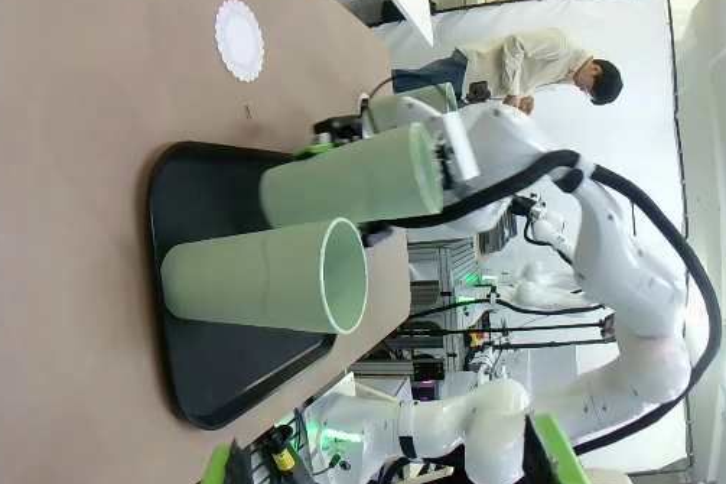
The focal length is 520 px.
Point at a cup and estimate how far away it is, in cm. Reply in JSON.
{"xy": [299, 278], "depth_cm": 35.3}
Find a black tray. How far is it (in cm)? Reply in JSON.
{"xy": [225, 367], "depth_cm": 50.5}
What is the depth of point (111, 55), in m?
0.355
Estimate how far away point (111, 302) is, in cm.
35.7
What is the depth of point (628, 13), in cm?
295.5
